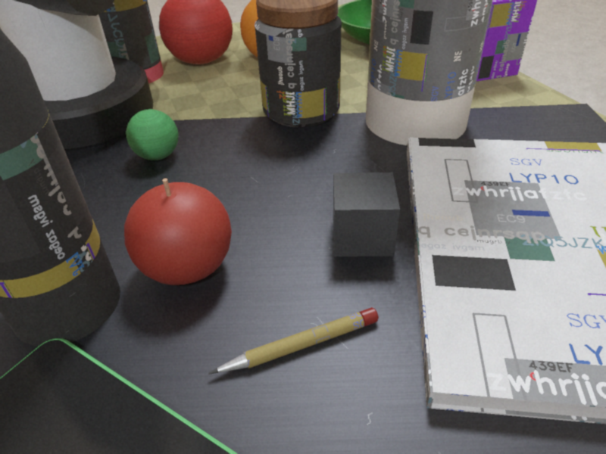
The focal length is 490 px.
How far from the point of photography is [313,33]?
0.38 m

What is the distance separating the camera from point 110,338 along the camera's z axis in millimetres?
266

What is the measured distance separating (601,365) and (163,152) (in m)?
0.32

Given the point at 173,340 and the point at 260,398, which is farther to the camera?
the point at 173,340

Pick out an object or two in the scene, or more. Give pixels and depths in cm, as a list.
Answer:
- ball [152, 135]: 37.3 cm
- pen [300, 340]: 25.1 cm

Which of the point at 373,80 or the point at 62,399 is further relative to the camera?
the point at 373,80

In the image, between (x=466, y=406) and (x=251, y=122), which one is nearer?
(x=466, y=406)

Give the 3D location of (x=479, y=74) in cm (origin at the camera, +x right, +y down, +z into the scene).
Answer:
(17.6, -15.2, 48.7)

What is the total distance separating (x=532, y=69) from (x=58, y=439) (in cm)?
298.3

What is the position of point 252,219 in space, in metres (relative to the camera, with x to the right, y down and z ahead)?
(-0.035, -0.005, 0.339)

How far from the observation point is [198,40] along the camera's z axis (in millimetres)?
505

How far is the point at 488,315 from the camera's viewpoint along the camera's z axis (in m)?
0.25

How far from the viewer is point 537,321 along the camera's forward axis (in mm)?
248

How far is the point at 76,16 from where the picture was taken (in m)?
0.38

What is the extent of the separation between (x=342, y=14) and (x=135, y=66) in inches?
10.50

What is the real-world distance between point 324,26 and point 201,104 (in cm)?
15.3

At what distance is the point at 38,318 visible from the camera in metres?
0.25

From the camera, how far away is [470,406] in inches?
8.98
